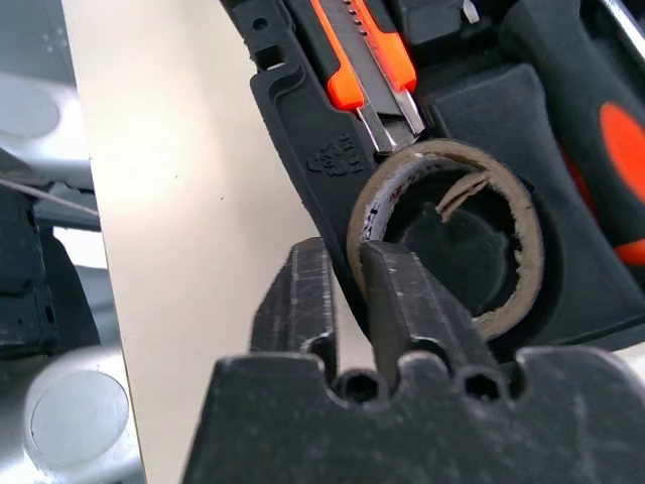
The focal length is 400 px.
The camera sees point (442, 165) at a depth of 11 centimeters.
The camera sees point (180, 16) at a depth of 17 centimeters.
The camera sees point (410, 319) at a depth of 7 centimeters.
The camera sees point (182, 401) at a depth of 13 centimeters.
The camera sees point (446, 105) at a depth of 13 centimeters.
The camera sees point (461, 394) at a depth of 5 centimeters.
